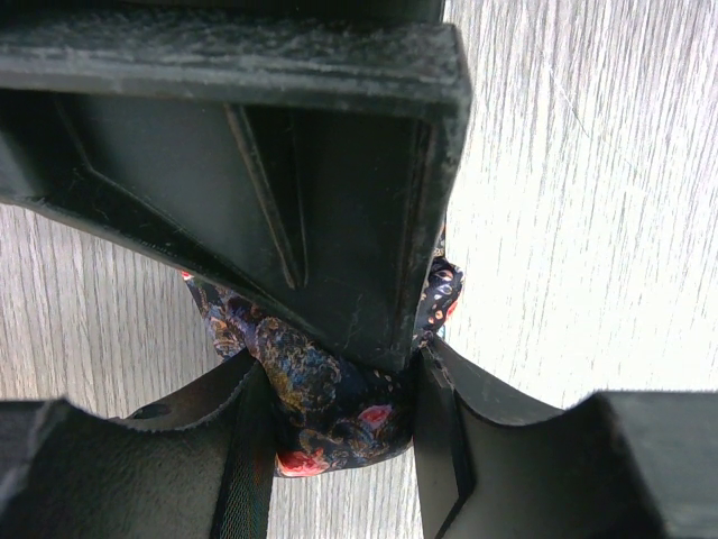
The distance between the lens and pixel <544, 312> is 6.1 in.
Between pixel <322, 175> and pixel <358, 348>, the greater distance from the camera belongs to pixel <358, 348>.
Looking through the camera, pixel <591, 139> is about 5.6 in away.
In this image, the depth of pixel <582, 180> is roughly 5.7 in.
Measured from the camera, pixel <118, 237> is 2.8 in away.
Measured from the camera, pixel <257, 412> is 3.2 in away.
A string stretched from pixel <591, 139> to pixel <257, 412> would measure 5.2 in.
